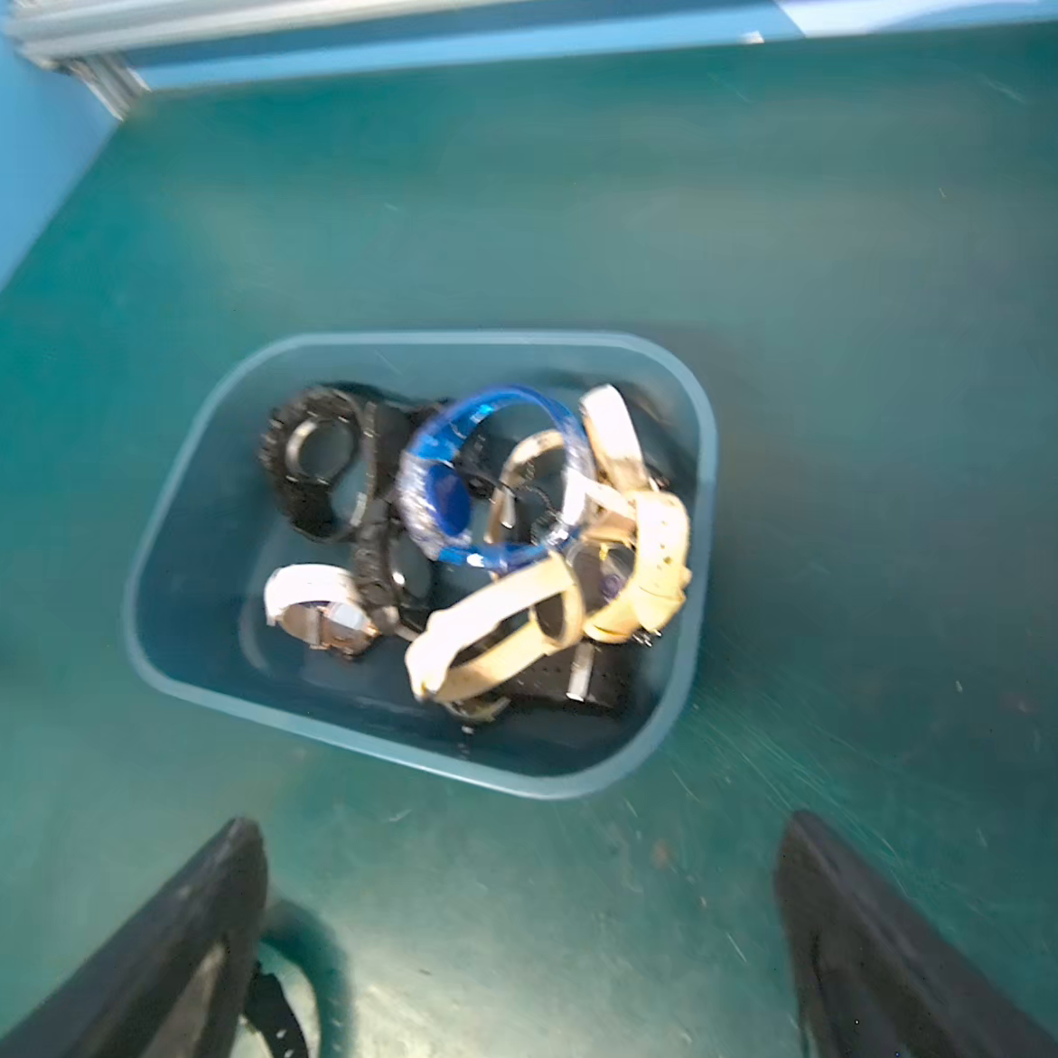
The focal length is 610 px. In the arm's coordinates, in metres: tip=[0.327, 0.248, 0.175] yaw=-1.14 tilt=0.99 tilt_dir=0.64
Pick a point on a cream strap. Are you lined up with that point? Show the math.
Cream strap: at (532, 585)
Going straight down, the gripper lands at: (626, 874)
Error right in the image: about -0.020 m
Error up in the image: about 0.088 m
Image right, in the arm's axes = (cos(yaw), sin(yaw)) = (cos(-1.14), sin(-1.14)) = (0.418, -0.909)
Image up, in the arm's axes = (-sin(yaw), cos(yaw)) = (0.909, 0.418)
Move = error right * image right + error up * image up = -0.020 * (0.418, -0.909) + 0.088 * (0.909, 0.418) = (0.072, 0.055) m
New position = tip + move = (0.327, 0.248) + (0.072, 0.055) = (0.399, 0.303) m
Length of the move = sqrt(0.072^2 + 0.055^2) = 0.091 m
Lined up (within 0.02 m)? 0.091 >= 0.02, so no
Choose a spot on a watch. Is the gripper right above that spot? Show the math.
Watch: at (351, 408)
Going straight down, the gripper lands at: (626, 874)
Error right in the image: about -0.108 m
Error up in the image: about 0.183 m
Image right, in the arm's axes = (cos(yaw), sin(yaw)) = (cos(-1.14), sin(-1.14)) = (0.418, -0.909)
Image up, in the arm's axes = (-sin(yaw), cos(yaw)) = (0.909, 0.418)
Move = error right * image right + error up * image up = -0.108 * (0.418, -0.909) + 0.183 * (0.909, 0.418) = (0.121, 0.175) m
New position = tip + move = (0.327, 0.248) + (0.121, 0.175) = (0.448, 0.423) m
Length of the move = sqrt(0.121^2 + 0.175^2) = 0.213 m
Lined up (within 0.02 m)? 0.213 >= 0.02, so no
